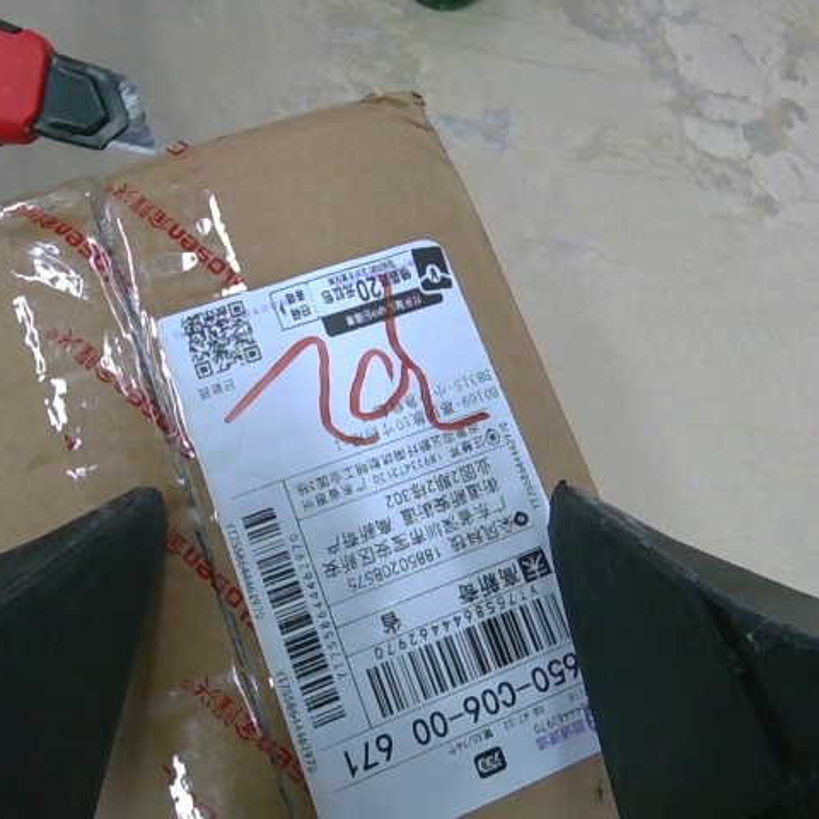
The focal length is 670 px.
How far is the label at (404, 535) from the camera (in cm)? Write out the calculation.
Real size ≈ 7.4 cm
Opposite edges: (244, 589), (542, 489)
Size in the image = √((542 - 244)² + (589 - 489)²) = 314 px
Distance = focal length × real size / size in the image = 670 × 7.4 / 314 = 15.8 cm
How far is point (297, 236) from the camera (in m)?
0.170
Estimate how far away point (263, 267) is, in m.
0.167
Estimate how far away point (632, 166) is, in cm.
39.7
